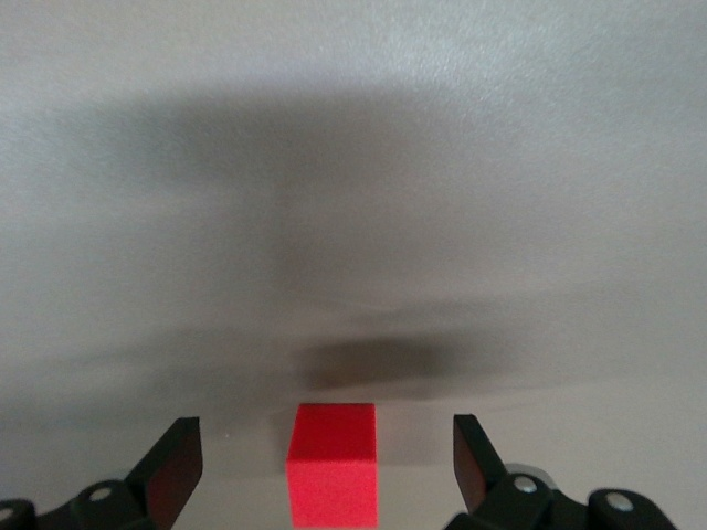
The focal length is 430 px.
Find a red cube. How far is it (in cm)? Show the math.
Location: (331, 468)
Opposite edges: (285, 465), (377, 465)
Apparent span = 377 − 285 = 92 px
True span ≈ 3.6 cm
Depth = focal length × true span / apparent span = 430 × 3.6 / 92 = 16.8 cm
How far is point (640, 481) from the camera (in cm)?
20.6
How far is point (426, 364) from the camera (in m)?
0.185
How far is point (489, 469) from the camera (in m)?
0.114
